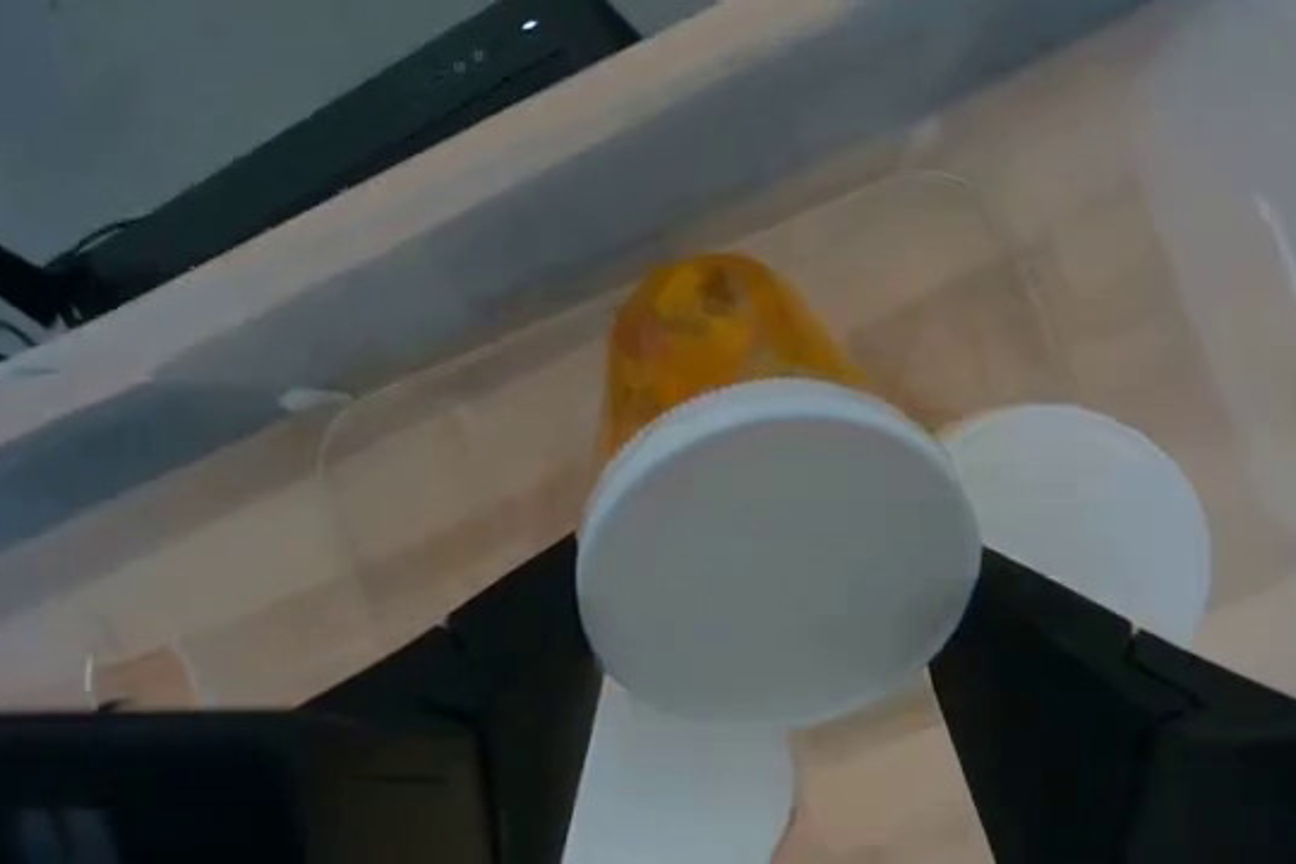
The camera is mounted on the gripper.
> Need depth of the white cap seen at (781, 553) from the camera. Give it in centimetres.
Estimated at 8.1 cm.
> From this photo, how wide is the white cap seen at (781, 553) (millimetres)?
I'd say 42 mm.
